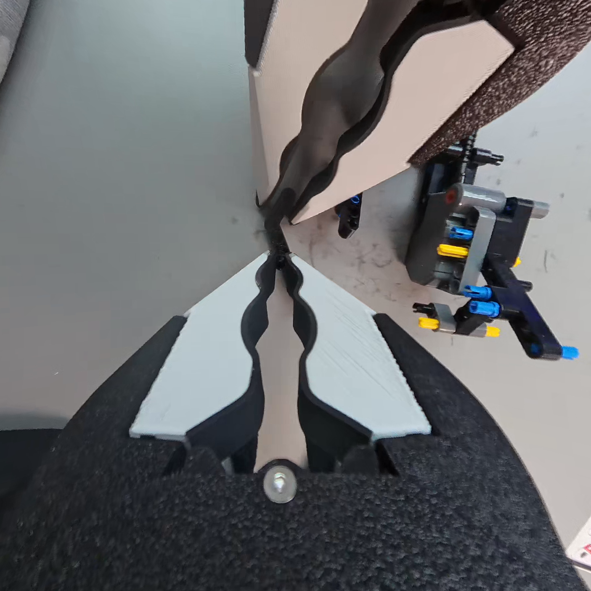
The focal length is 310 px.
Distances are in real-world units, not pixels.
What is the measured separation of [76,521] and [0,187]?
16.8cm

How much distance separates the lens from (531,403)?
0.21m

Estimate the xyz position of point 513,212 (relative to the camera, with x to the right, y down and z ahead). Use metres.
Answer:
(0.096, -0.037, 0.140)

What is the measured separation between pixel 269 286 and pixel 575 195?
0.620 ft

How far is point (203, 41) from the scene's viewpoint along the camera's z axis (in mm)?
139

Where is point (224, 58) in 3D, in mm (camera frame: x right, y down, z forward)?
(-34, -114, 142)

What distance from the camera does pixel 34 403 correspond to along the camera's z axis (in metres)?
0.17

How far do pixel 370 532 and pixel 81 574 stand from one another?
41mm

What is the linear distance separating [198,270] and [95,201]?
0.06m

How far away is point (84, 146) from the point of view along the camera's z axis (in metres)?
0.14

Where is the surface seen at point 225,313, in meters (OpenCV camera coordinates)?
(-0.022, 0.005, 0.095)

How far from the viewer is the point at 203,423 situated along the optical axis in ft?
0.21

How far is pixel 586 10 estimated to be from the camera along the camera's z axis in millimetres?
76

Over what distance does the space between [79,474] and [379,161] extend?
12.5cm

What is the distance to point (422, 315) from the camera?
18.9cm

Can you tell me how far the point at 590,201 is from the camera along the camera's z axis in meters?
0.18

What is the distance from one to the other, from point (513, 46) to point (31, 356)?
242mm

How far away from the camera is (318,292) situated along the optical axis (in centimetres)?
10.7
